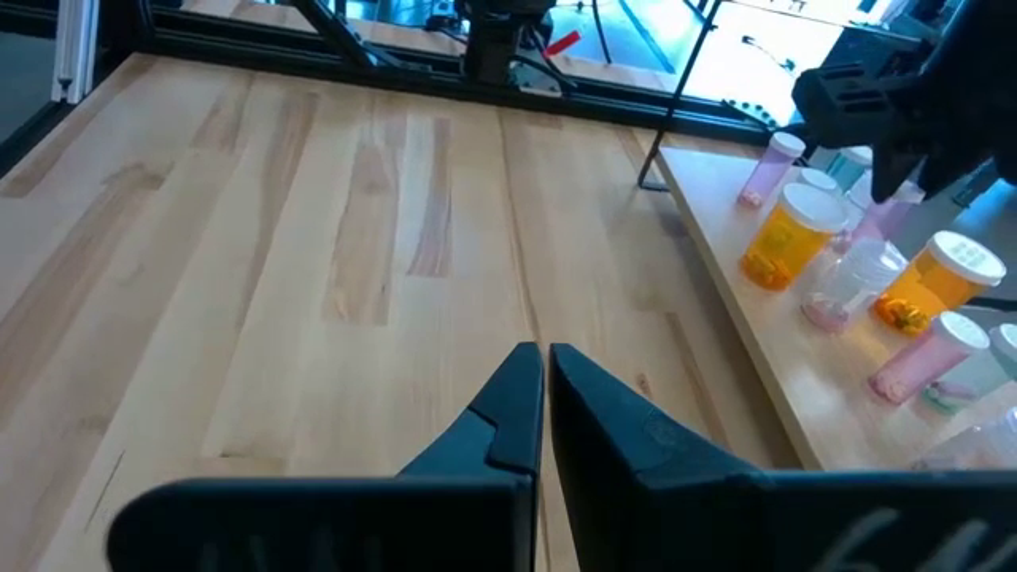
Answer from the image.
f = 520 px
**Question:** how wide the bottle at (x=955, y=339) is, in centimetres?
**Answer:** Looks like 2.4cm.

**Question:** Quick one: depth of the white cap at (x=962, y=255), in centimetres?
**Answer:** I'd say 33.1cm.

